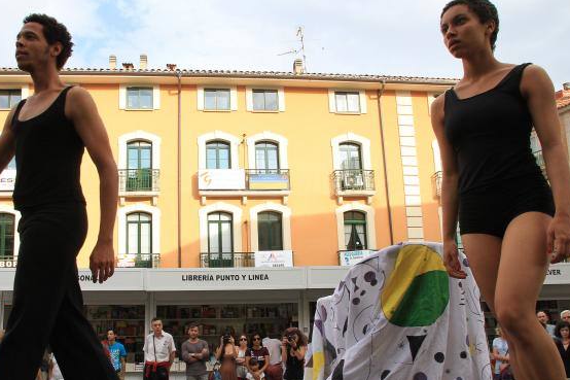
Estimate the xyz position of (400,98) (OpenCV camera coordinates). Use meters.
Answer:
(4.72, -3.74, 25.18)

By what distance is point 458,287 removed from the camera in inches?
117

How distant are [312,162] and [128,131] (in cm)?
729

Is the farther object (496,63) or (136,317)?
(136,317)

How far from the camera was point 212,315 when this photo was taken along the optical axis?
737 inches

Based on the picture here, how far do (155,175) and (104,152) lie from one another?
20.1 meters

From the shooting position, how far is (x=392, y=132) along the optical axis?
2472 centimetres

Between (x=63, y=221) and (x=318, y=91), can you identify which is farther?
(x=318, y=91)

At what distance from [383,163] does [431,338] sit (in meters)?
21.8

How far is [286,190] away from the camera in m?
23.0

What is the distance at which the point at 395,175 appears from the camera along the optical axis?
2433 cm

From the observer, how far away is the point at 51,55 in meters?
2.82

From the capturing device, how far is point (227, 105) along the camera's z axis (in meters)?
23.8

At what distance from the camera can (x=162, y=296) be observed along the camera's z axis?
1772 centimetres

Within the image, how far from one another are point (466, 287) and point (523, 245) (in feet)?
2.21

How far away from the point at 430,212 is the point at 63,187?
2278 cm

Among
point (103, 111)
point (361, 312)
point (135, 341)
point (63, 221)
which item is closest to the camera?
point (63, 221)

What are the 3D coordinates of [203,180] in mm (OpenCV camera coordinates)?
(-3114, -349, 22489)

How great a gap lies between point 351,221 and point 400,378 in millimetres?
20918

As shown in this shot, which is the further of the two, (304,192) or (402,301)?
(304,192)

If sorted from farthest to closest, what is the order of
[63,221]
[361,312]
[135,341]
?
[135,341] → [361,312] → [63,221]

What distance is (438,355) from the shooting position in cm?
279

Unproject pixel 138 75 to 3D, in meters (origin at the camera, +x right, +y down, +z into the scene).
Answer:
(-5.66, -4.40, 22.83)
